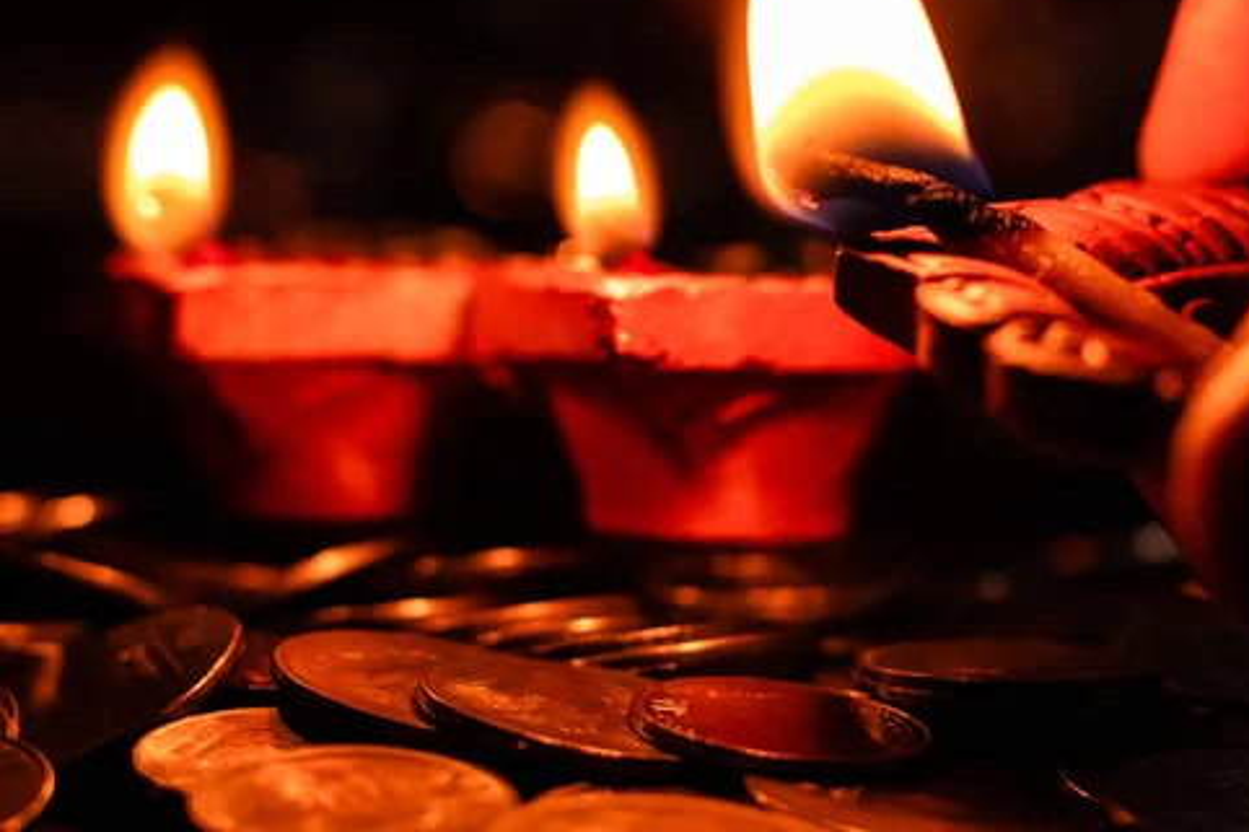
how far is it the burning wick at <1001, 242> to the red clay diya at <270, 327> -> 117 millimeters
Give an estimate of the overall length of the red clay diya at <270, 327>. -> 57 millimeters
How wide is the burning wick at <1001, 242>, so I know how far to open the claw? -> 4 millimeters
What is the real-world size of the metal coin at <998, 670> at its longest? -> 26 millimeters
